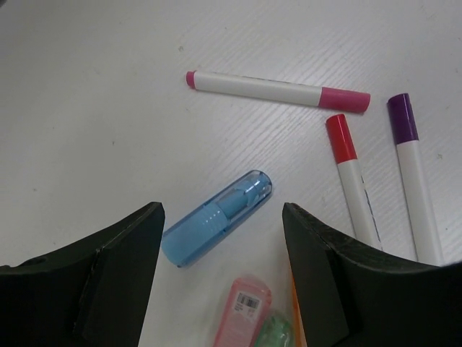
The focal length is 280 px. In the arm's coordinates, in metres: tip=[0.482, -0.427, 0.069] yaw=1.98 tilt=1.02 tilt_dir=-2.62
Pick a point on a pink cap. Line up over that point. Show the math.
Pink cap: at (334, 99)
Where the gripper would land: (232, 209)
Error right in the picture ≈ 0.066 m
Error up in the picture ≈ 0.069 m
Picture right, in the arm's axes = (cos(yaw), sin(yaw)) = (cos(1.98), sin(1.98)) = (-0.398, 0.917)
Picture up, in the arm's axes = (-sin(yaw), cos(yaw)) = (-0.917, -0.398)
Move = error right × picture right + error up × picture up = 0.066 × (-0.398, 0.917) + 0.069 × (-0.917, -0.398) = (-0.090, 0.033) m
Target = tip + move = (0.482, -0.427) + (-0.090, 0.033) = (0.392, -0.394) m
Distance to move = √((-0.090)² + 0.033²) = 0.096 m
Lined up before moving (within 0.02 m)? 0.096 ≥ 0.02, so no
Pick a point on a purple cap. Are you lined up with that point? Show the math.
Purple cap: at (400, 108)
Where the gripper would land: (232, 209)
Error right in the picture ≈ 0.105 m
Error up in the picture ≈ 0.061 m
Picture right, in the arm's axes = (cos(yaw), sin(yaw)) = (cos(1.98), sin(1.98)) = (-0.398, 0.917)
Picture up, in the arm's axes = (-sin(yaw), cos(yaw)) = (-0.917, -0.398)
Move = error right × picture right + error up × picture up = 0.105 × (-0.398, 0.917) + 0.061 × (-0.917, -0.398) = (-0.098, 0.072) m
Target = tip + move = (0.482, -0.427) + (-0.098, 0.072) = (0.384, -0.355) m
Distance to move = √((-0.098)² + 0.072²) = 0.122 m
Lined up (within 0.02 m)? 0.122 ≥ 0.02, so no
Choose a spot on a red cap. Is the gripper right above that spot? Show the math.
Red cap: at (343, 151)
Where the gripper would land: (232, 209)
Error right in the picture ≈ 0.070 m
Error up in the picture ≈ 0.036 m
Picture right, in the arm's axes = (cos(yaw), sin(yaw)) = (cos(1.98), sin(1.98)) = (-0.398, 0.917)
Picture up, in the arm's axes = (-sin(yaw), cos(yaw)) = (-0.917, -0.398)
Move = error right × picture right + error up × picture up = 0.070 × (-0.398, 0.917) + 0.036 × (-0.917, -0.398) = (-0.061, 0.050) m
Target = tip + move = (0.482, -0.427) + (-0.061, 0.050) = (0.421, -0.377) m
Distance to move = √((-0.061)² + 0.050²) = 0.079 m
Lined up (within 0.02 m)? 0.079 ≥ 0.02, so no
